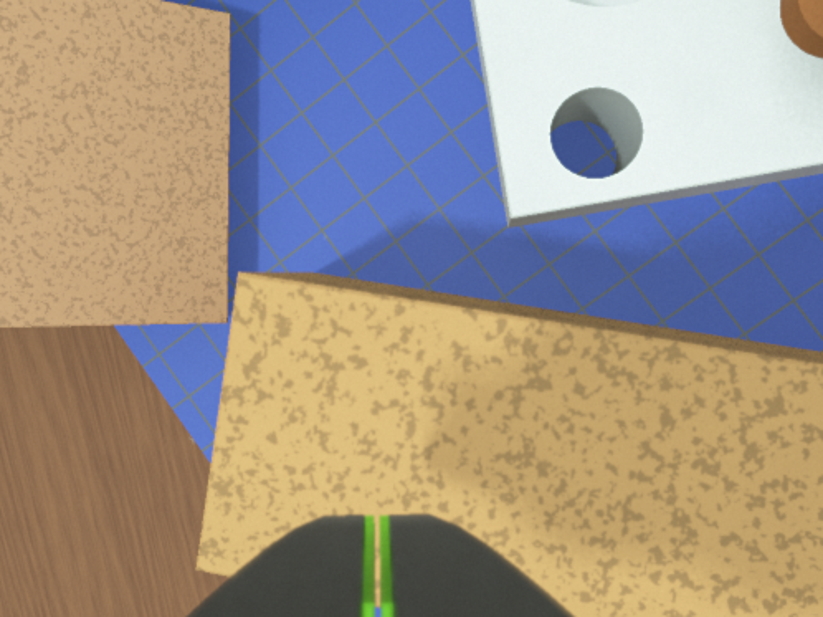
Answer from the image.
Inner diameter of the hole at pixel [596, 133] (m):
0.022
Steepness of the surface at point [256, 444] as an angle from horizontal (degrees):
0
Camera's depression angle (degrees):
84
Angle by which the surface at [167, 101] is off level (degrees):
39
